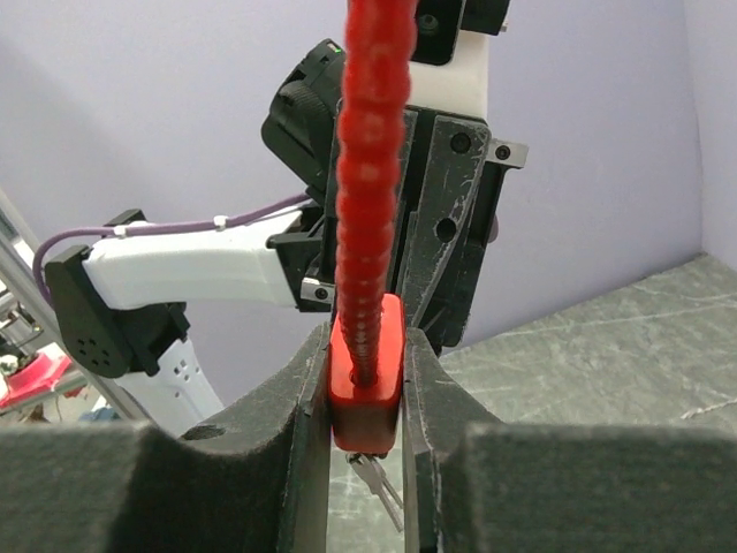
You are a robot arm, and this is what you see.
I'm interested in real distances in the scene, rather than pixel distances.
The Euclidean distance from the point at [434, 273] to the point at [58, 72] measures 0.727 meters.
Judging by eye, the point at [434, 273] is 0.186 meters from the camera.
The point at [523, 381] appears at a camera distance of 0.730 meters.
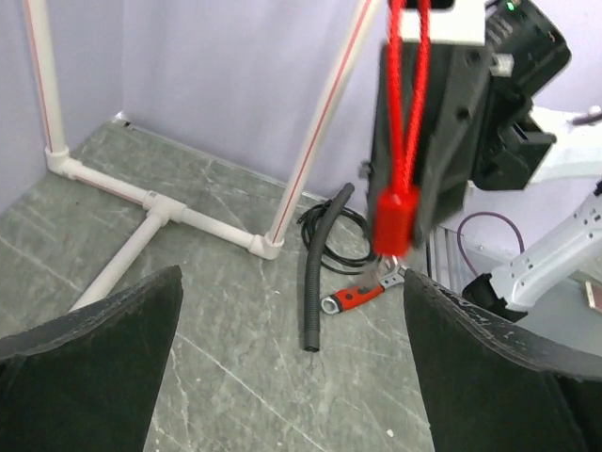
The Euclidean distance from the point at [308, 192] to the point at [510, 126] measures 0.562 meters.
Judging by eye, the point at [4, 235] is 0.581 meters from the camera.
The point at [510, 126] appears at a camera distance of 0.340 meters.
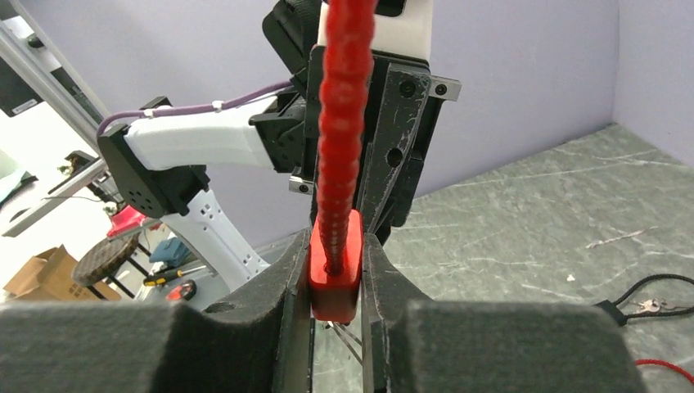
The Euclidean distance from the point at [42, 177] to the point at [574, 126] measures 3.240 meters.
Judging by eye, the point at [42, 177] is 2.527 meters from the camera.
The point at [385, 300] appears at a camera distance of 0.077 meters.
